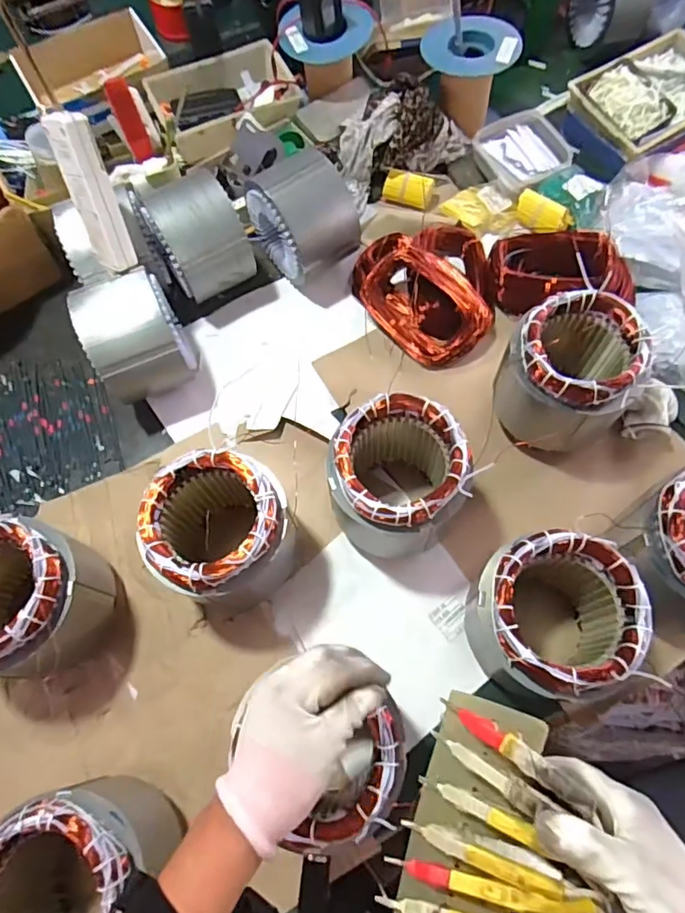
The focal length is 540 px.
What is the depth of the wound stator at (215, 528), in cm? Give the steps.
Edge pixels: (221, 447), (222, 608)
True span ≈ 18.1 cm
Span in the image = √((222 − 221)² + (608 − 447)²) = 161 px
Distance = focal length × true span / span in the image = 540 × 18.1 / 161 = 60.7 cm
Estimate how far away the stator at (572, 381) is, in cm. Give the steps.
Edge pixels: (572, 291), (572, 451)
True span ≈ 19.7 cm
Span in the image = 451 − 291 = 160 px
Distance = focal length × true span / span in the image = 540 × 19.7 / 160 = 66.5 cm
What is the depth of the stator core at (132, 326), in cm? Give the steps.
Edge pixels: (108, 280), (160, 394)
True span ≈ 17.3 cm
Span in the image = √((160 − 108)² + (394 − 280)²) = 125 px
Distance = focal length × true span / span in the image = 540 × 17.3 / 125 = 74.7 cm
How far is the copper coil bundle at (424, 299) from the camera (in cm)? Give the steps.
Edge pixels: (352, 292), (491, 292)
True span ≈ 20.5 cm
Span in the image = 491 − 352 = 139 px
Distance = focal length × true span / span in the image = 540 × 20.5 / 139 = 79.6 cm
